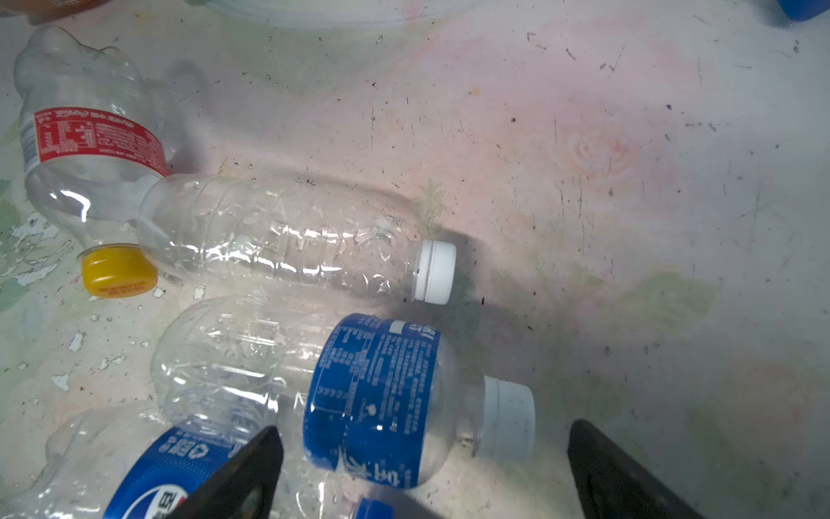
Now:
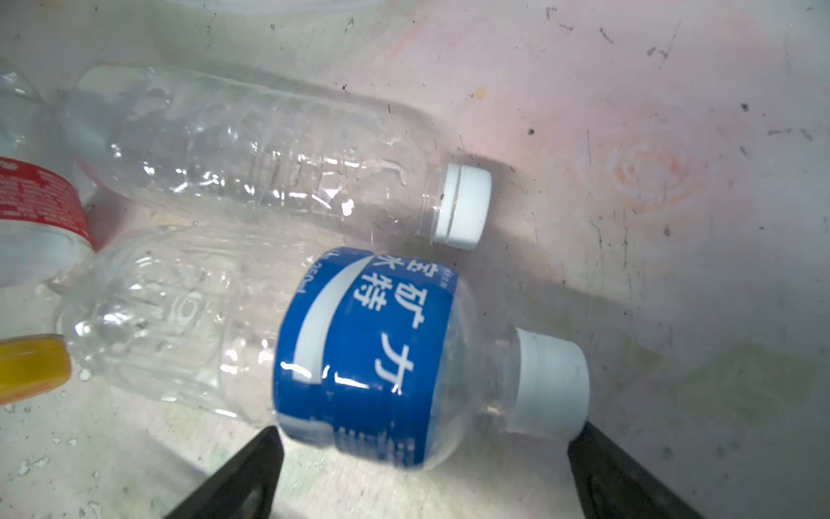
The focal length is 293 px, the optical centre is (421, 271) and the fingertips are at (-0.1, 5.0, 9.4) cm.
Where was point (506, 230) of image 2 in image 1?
[492, 189]
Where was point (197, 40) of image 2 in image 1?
[261, 48]
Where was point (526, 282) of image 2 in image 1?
[506, 227]
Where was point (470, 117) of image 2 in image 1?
[468, 108]
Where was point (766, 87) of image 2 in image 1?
[684, 93]
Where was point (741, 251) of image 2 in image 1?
[664, 207]
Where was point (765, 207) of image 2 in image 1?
[682, 177]
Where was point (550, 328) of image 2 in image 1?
[523, 261]
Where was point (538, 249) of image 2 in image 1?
[516, 204]
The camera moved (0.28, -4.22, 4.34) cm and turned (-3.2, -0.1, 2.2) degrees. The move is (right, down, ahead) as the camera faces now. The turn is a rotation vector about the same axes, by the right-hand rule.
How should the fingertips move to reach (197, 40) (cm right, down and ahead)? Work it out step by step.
Match in image 1: (261, 48)
Lens distortion: small
Corrected for the turn = (261, 48) rotated by (3.2, 0.1, -2.2) degrees = (245, 28)
Parallax in x = 245 - 197 = 48 px
Pixels from centre = 245 - 421 = -176 px
Depth = (focal length * move right - pixels from centre * move ahead) / parallax = (293 * 0.28 - (-176) * 4.34) / 48 = (82.04 - (-763.84)) / 48 = 845.88 / 48 = 17.6 cm
Right of the camera ~ -13.5 cm
Down from the camera ~ -13.0 cm
Offset = (right, down, depth) - fingertips = (-13.5, -13.0, 17.6) - (-0.1, 5.0, 9.4) = (-13.4, -18.0, 8.2) cm
Between the fingers? no
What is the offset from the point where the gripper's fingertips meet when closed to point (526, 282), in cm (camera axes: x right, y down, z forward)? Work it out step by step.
Match in image 1: (506, 227)
Lens distortion: small
Corrected for the turn = (506, 227) rotated by (3.2, 0.1, -2.2) degrees = (505, 207)
Parallax in y = 207 - 282 = -75 px
Pixels from centre = 207 - 271 = -64 px
Depth = (focal length * move down - pixels from centre * move ahead) / parallax = (293 * (-4.22) - (-64) * 4.34) / (-75) = (-1236.46 - (-277.76)) / (-75) = -958.7 / (-75) = 12.8 cm
Right of the camera = (x - centre x) * depth / focal length = (526 - 421) * 12.8 / 293 = 4.6 cm
Down from the camera = (y - centre y) * depth / focal length = (282 - 271) * 12.8 / 293 = 0.5 cm
Offset = (right, down, depth) - fingertips = (4.6, 0.5, 12.8) - (-0.1, 5.0, 9.4) = (4.7, -4.5, 3.4) cm
Between the fingers? no
